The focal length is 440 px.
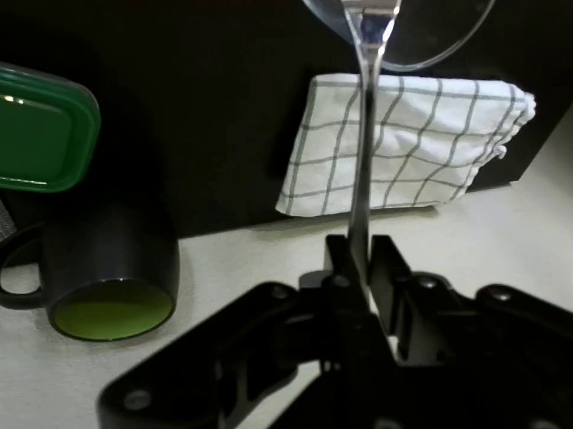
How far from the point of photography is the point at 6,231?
363 mm

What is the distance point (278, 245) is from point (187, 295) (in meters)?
0.11

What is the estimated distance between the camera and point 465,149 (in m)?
0.42

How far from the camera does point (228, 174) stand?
400mm

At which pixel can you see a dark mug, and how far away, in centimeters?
[110,251], 30.4 centimeters

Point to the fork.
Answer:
(363,149)

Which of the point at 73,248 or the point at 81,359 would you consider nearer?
the point at 73,248

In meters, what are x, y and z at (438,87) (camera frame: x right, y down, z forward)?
(0.130, -0.109, 0.378)

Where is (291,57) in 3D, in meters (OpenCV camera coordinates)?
(0.004, -0.117, 0.326)

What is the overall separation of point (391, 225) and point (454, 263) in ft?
0.25

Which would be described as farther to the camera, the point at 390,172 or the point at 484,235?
the point at 484,235

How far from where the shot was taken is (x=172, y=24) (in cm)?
28.2

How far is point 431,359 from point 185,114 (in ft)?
0.92

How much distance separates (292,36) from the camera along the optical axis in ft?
1.03

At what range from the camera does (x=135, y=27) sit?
0.908 feet

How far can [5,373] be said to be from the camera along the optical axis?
1.149 feet

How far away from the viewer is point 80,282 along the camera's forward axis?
29.2cm

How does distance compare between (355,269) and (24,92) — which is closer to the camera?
(355,269)

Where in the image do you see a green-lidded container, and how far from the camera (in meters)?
(12, 128), 0.266 meters

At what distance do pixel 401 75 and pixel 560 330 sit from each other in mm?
300
